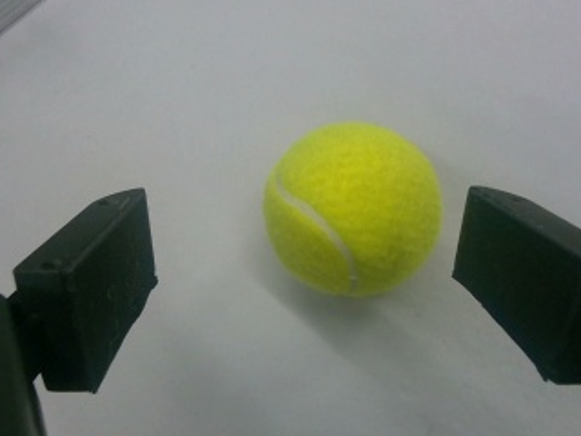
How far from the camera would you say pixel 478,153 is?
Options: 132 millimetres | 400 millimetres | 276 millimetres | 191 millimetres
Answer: 191 millimetres
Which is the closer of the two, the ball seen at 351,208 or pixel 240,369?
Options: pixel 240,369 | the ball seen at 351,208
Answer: the ball seen at 351,208
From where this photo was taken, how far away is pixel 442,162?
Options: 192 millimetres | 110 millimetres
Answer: 192 millimetres
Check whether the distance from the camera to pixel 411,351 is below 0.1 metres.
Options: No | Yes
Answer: No
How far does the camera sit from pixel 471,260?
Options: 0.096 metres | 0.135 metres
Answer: 0.096 metres
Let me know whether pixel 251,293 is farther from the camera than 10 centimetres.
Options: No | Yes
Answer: Yes
